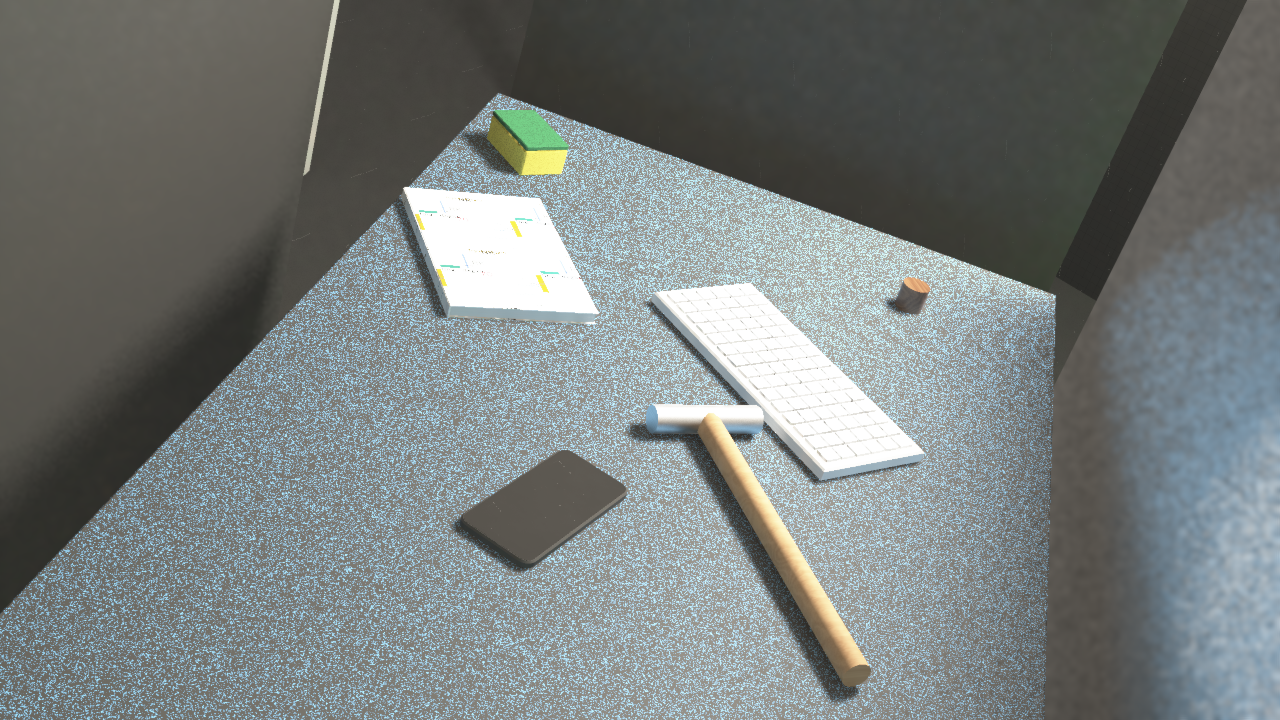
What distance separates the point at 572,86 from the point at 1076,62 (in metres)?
0.643

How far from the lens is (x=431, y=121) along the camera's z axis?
13.004ft

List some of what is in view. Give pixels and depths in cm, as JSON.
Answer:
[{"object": "hammer", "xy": [764, 521], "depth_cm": 135.5}, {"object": "keyboard", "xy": [787, 380], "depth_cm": 156.8}]

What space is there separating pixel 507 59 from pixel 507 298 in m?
2.970

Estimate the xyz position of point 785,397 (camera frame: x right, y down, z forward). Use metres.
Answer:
(0.142, 0.036, 1.541)

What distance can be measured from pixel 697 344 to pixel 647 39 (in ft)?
1.957

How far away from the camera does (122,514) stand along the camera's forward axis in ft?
3.879

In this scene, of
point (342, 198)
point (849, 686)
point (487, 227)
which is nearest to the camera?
point (849, 686)

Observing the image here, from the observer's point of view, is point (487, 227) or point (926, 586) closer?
point (926, 586)

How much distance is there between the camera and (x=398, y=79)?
411.5 centimetres

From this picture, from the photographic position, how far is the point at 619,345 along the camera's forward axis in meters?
1.570

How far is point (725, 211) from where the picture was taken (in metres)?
1.884

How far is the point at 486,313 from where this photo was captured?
5.059 feet

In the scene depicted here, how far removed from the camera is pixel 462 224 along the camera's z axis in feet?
5.438

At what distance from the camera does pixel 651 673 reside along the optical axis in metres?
1.195

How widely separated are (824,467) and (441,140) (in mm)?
2596

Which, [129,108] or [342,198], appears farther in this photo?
[342,198]

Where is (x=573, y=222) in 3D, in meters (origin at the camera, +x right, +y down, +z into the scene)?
(-0.074, -0.153, 1.758)
